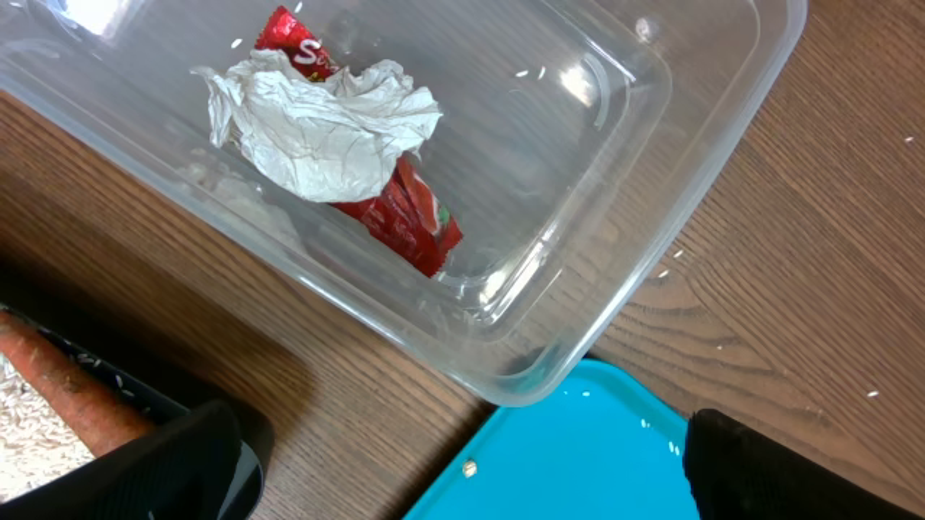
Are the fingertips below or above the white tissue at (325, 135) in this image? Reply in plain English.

The fingertips appear below the white tissue at (325, 135) in the image.

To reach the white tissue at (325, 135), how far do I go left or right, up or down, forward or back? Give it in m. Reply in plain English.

0.059 meters to the left, 0.033 meters up and 0.132 meters forward to get there.

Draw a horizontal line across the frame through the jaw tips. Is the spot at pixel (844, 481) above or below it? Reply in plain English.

The spot at pixel (844, 481) appears below the jaw tips in the frame.

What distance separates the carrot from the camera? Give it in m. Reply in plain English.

Roughly 0.226 meters from the viewpoint.

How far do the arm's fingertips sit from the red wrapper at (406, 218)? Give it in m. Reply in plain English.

The fingertips are 0.145 meters from the red wrapper at (406, 218).

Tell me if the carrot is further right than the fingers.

Nope.

